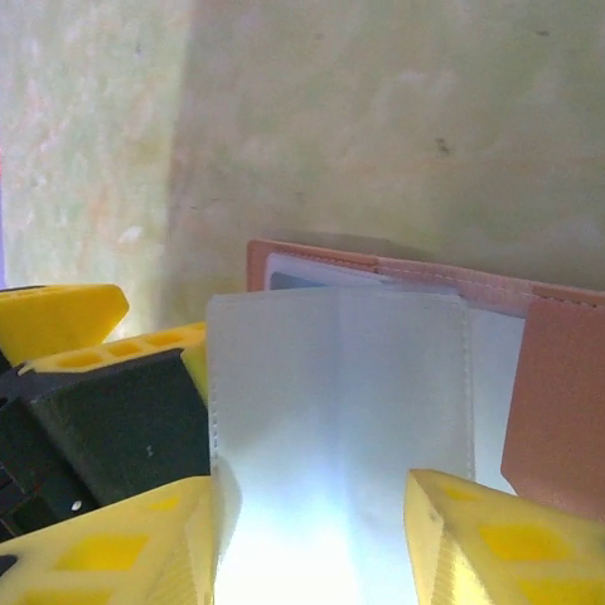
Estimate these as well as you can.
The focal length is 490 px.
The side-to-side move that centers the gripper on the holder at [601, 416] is 6 cm to the right.
